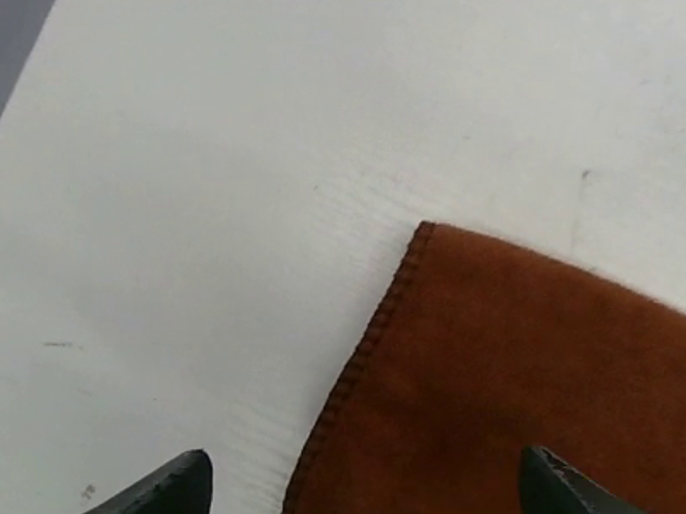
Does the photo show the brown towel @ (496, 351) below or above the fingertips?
Above
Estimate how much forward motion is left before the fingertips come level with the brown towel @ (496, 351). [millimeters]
Roughly 48 millimeters
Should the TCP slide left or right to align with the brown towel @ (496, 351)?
Right
